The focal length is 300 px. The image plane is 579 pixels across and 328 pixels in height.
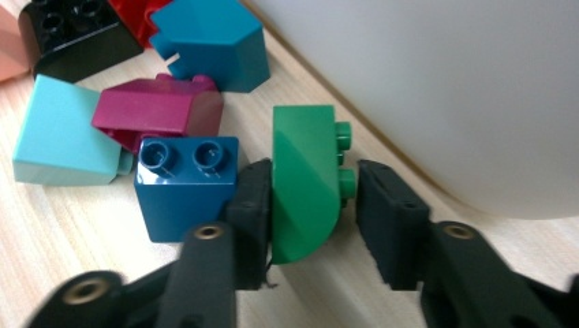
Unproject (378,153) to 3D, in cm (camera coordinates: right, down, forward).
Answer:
(3.7, -0.4, 12.1)

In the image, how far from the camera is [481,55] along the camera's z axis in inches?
2.46

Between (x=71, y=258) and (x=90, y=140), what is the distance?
4.6 centimetres

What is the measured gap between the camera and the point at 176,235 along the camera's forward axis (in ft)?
0.273

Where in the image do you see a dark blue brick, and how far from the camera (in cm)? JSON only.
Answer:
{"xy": [185, 187], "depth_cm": 7.4}

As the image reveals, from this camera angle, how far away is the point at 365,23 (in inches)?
3.32

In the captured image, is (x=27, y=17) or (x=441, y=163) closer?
(x=441, y=163)

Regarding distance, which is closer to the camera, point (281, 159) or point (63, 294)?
point (63, 294)

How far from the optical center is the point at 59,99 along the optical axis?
0.102 m

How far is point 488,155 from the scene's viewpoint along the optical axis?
7.9cm

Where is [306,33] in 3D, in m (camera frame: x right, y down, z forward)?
(0.007, -0.049, 0.112)

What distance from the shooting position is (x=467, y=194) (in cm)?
9.6

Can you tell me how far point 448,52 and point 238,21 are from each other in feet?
0.233

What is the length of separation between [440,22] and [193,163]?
2.61 inches

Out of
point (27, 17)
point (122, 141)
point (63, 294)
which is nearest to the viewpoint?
point (63, 294)

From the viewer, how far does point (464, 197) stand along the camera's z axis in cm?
9.9

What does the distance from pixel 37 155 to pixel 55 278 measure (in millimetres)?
48

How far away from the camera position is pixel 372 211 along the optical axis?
7.9 cm

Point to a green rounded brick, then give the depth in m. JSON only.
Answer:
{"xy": [305, 185], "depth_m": 0.076}
